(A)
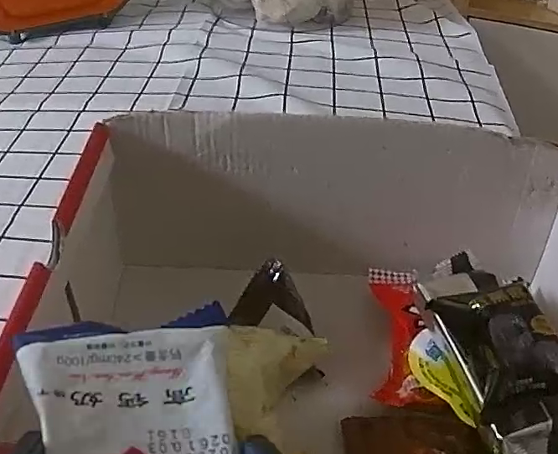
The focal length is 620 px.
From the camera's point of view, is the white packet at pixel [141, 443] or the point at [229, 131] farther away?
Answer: The point at [229, 131]
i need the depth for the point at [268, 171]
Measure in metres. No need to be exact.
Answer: 0.36 meters
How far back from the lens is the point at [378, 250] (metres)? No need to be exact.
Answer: 0.39 meters
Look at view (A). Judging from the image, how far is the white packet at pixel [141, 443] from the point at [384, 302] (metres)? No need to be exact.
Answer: 0.25 meters
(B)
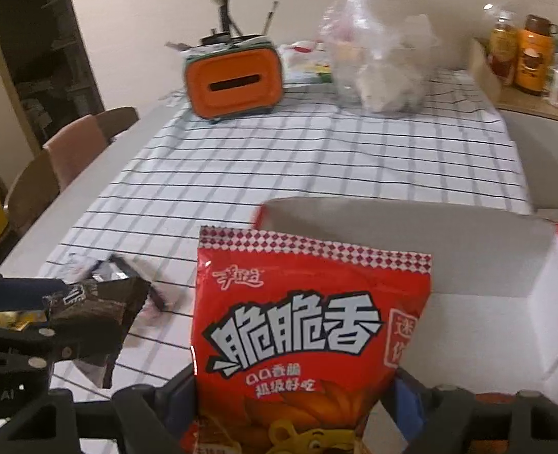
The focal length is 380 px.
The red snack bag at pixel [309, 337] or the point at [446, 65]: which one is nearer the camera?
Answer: The red snack bag at pixel [309, 337]
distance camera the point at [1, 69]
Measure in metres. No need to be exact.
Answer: 1.66 meters
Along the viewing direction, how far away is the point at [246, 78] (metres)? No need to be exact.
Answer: 0.70 meters
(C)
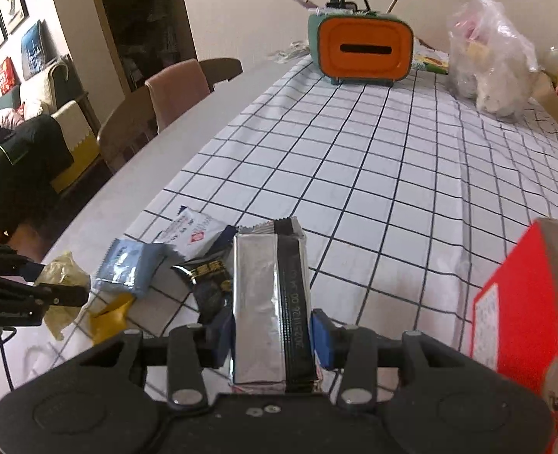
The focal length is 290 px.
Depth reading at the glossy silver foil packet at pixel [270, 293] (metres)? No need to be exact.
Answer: 0.13 meters
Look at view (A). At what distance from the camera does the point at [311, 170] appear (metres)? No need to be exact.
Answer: 0.36 meters
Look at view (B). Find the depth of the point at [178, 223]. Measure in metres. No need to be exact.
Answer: 0.52 meters
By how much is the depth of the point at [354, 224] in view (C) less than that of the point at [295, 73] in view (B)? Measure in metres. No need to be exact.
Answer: 0.60 meters
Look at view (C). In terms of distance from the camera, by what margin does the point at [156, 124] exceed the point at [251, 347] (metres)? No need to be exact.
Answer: 0.52 meters
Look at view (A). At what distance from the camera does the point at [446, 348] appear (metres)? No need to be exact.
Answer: 0.28 meters
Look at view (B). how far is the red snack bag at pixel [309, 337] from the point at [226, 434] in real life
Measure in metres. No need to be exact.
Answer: 0.04 meters
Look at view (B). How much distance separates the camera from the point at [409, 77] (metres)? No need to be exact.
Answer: 0.64 meters
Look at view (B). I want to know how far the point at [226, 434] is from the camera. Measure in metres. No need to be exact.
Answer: 0.11 meters
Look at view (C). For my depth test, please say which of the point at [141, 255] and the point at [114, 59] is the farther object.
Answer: The point at [114, 59]
